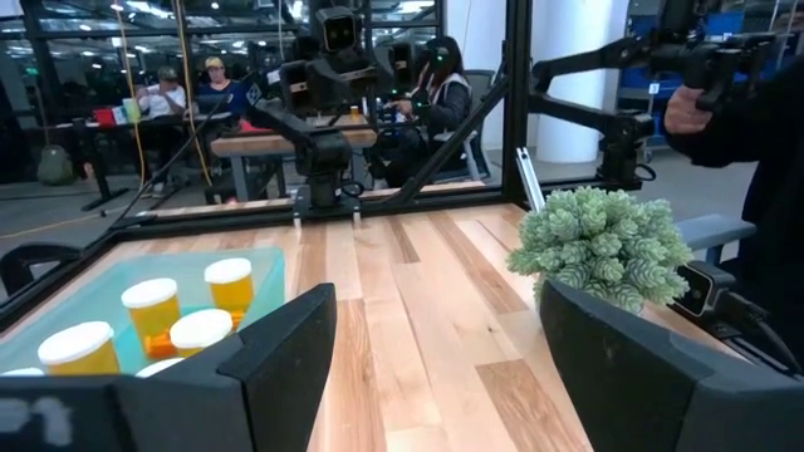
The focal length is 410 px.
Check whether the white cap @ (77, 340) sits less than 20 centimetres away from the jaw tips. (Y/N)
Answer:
N.
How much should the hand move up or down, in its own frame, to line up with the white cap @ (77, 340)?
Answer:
12.9 centimetres down.
